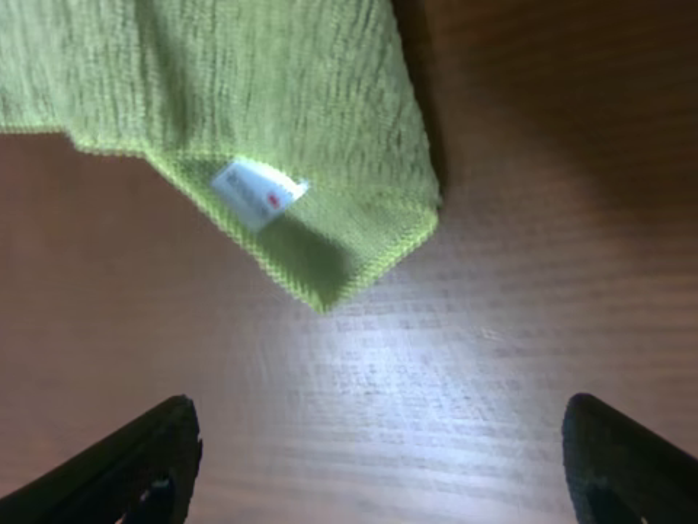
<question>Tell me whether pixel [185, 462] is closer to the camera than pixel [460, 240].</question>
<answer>yes</answer>
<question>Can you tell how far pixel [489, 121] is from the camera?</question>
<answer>Maybe 124 mm.</answer>
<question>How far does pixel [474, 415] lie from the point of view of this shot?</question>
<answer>Pixel [474, 415] sits about 149 mm away.</answer>
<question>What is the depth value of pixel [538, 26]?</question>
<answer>It's roughly 114 mm from the lens.</answer>
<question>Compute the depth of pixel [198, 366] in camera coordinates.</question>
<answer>Looks like 182 mm.</answer>
